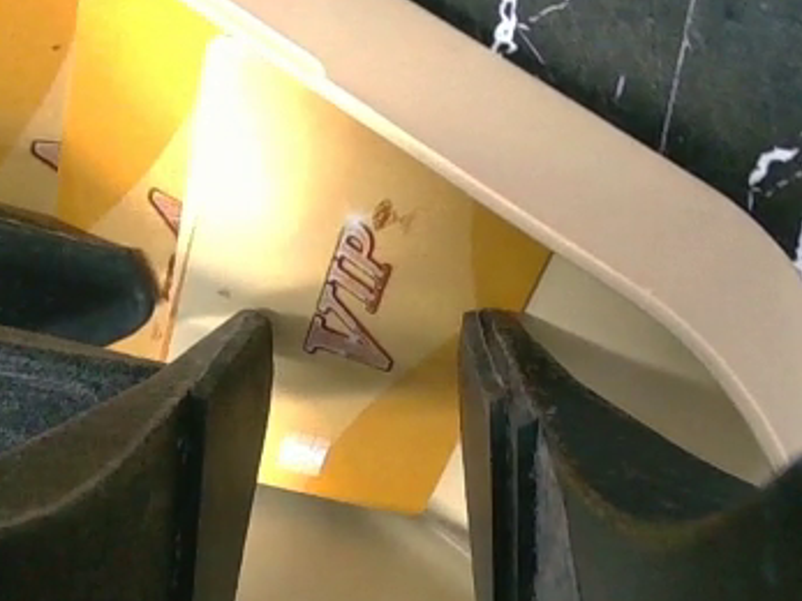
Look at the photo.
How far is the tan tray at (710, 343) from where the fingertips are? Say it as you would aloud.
Seven centimetres
